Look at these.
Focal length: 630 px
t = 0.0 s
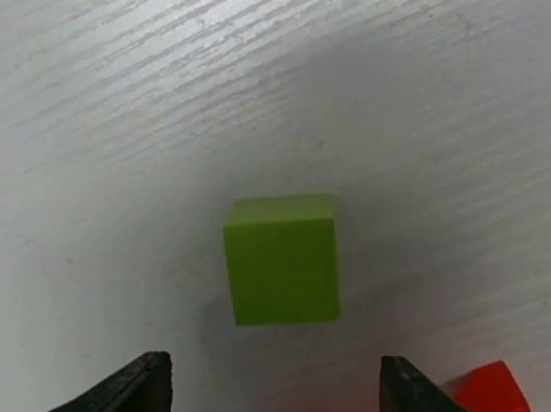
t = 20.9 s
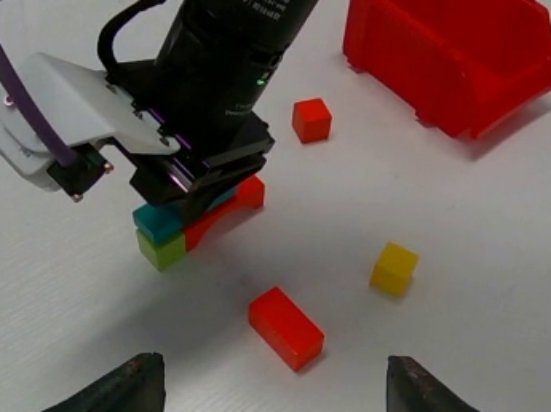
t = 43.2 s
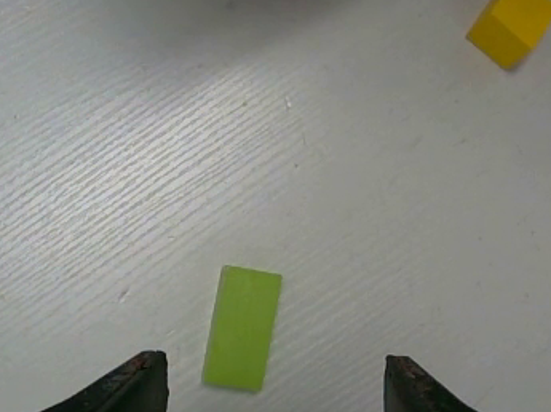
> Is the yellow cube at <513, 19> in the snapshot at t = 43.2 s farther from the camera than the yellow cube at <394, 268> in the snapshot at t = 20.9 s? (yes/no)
No.
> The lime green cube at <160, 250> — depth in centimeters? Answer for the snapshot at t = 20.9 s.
43.7 cm.
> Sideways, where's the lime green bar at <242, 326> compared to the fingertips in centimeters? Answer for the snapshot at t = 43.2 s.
Left 1.7 cm.
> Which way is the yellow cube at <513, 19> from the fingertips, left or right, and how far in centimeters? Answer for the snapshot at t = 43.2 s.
Right 10.0 cm.
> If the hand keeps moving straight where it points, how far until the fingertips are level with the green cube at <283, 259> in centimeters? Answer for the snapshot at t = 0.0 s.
1.5 cm.
